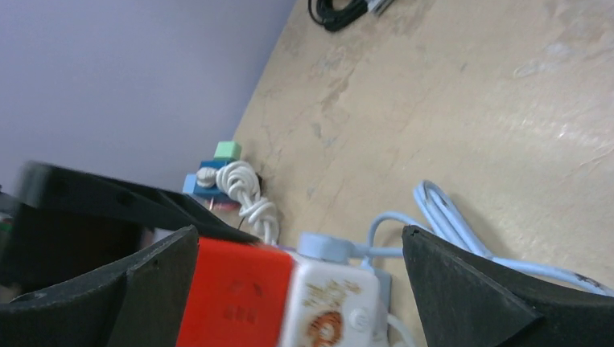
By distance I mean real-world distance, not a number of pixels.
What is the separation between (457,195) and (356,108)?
18.8 cm

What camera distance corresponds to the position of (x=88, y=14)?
0.582 meters

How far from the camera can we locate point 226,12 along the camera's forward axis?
0.683m

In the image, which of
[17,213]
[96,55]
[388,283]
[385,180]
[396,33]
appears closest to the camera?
[17,213]

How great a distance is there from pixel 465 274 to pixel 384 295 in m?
0.244

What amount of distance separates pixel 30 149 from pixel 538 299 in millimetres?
750

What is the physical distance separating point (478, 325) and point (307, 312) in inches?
5.06

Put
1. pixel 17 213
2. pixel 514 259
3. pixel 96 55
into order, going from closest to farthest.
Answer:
pixel 17 213, pixel 514 259, pixel 96 55

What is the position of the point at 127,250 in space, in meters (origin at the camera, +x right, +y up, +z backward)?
(-0.104, -0.044, -0.200)

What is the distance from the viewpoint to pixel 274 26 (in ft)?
2.401

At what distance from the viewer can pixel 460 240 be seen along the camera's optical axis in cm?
25.2

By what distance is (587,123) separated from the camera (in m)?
0.241

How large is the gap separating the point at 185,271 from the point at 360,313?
0.119 meters

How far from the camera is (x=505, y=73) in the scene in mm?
300

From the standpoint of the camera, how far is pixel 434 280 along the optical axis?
0.113 metres

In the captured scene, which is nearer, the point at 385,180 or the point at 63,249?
the point at 63,249

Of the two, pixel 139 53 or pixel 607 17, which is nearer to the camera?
pixel 607 17

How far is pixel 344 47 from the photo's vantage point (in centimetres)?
51.4

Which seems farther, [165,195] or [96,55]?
[96,55]

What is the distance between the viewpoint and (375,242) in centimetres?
35.5

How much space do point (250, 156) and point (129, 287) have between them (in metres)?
0.564

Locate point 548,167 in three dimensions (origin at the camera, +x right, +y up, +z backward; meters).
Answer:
(0.175, 0.004, -0.252)

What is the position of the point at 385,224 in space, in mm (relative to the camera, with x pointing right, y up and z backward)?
(79, -51, -351)
